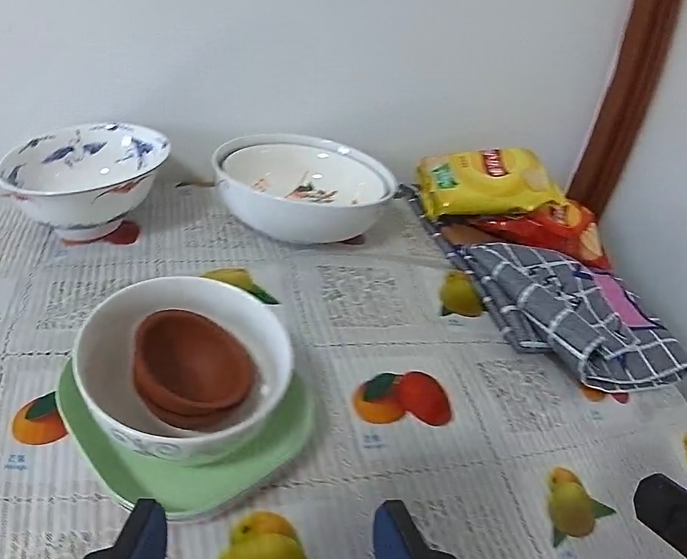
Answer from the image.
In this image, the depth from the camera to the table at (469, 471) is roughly 313 mm.
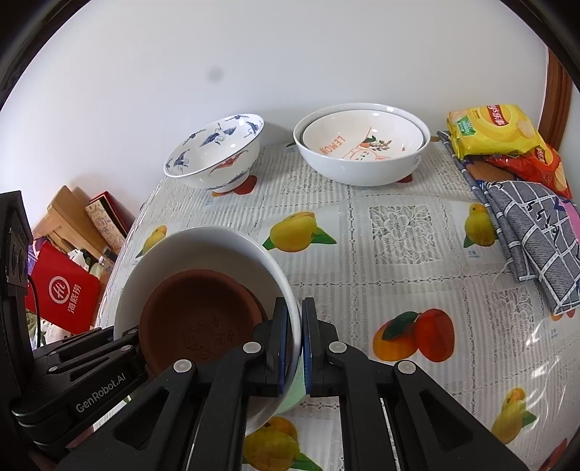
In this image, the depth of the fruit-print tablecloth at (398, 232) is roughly 238 mm.
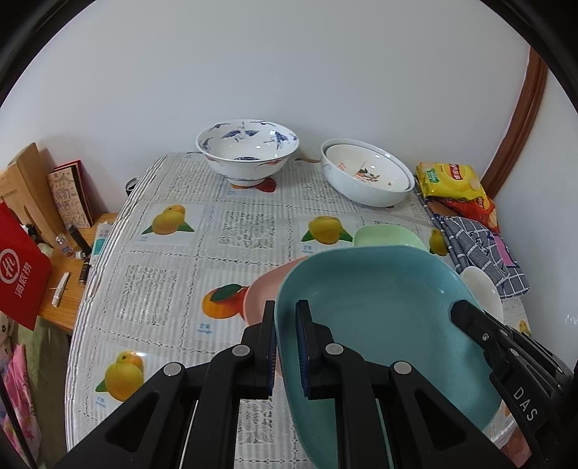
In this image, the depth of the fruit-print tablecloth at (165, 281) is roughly 253 mm.
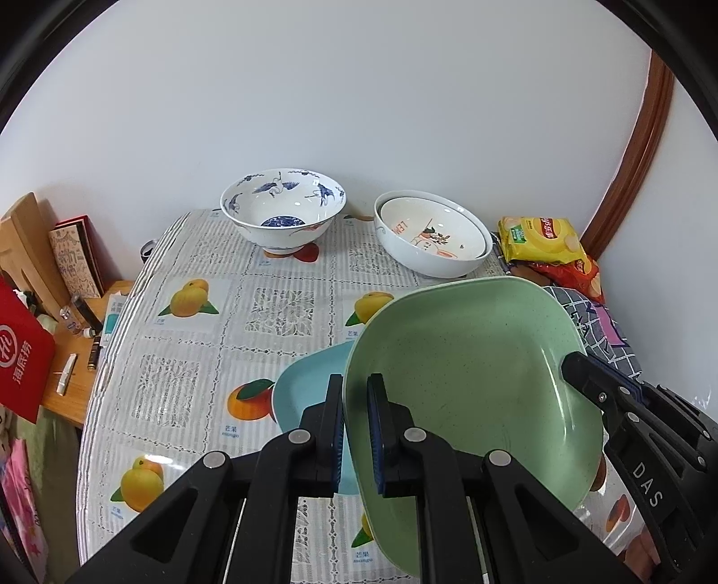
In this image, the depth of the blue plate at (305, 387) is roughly 253 mm.
